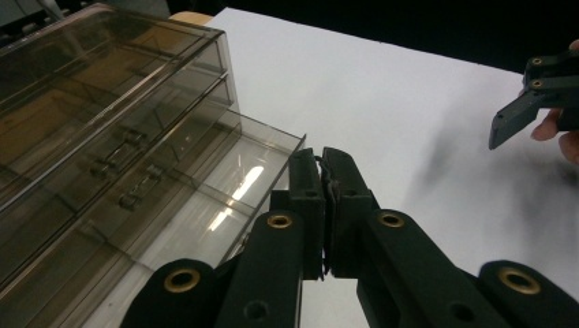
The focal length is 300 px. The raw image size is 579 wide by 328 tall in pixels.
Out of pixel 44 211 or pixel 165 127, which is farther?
pixel 165 127

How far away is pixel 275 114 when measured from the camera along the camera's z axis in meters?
0.316

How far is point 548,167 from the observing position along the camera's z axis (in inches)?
10.62

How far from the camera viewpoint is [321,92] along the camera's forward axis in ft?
1.113

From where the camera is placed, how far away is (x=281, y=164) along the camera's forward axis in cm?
27.0

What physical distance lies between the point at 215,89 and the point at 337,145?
12.6cm

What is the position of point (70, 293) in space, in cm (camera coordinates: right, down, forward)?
(-12.9, 7.7, 17.3)

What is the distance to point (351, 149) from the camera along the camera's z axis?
0.284 metres

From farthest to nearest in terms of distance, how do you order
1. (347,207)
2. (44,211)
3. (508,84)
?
1. (508,84)
2. (44,211)
3. (347,207)

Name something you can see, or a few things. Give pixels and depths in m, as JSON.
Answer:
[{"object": "drawer", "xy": [226, 198], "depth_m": 0.244}]

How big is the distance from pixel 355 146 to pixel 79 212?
0.731ft

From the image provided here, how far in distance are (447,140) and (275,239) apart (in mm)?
279

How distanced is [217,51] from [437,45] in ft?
1.502

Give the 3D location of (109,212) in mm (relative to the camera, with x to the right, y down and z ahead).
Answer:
(-108, 30, 179)

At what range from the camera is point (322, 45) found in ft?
1.320

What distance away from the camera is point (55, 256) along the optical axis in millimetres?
156

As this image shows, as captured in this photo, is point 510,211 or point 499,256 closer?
point 499,256

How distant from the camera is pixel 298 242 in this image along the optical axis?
2.57 inches
